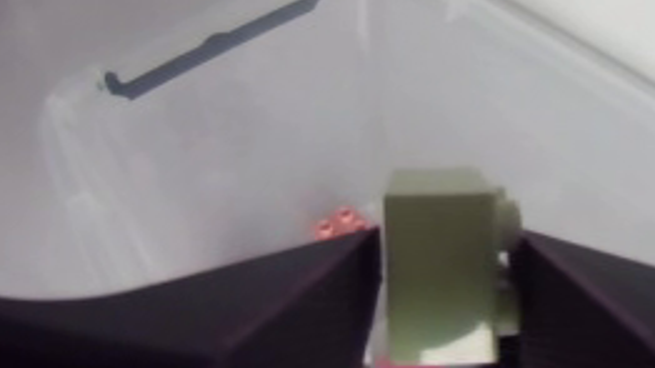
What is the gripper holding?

It is holding a pale olive-green brick between its dark fingers.

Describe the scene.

A blurry close-up looks down at a pale, whitish-grey container with a dark strip near the top left. Two dark gripper fingers come in from the sides with a pale olive-green brick between them. Something small and red with round studs is partly visible behind them.

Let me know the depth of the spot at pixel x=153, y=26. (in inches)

22.5 inches

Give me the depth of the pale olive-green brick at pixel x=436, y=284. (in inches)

4.0 inches

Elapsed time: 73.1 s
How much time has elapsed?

73.1 s

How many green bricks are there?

One green brick.

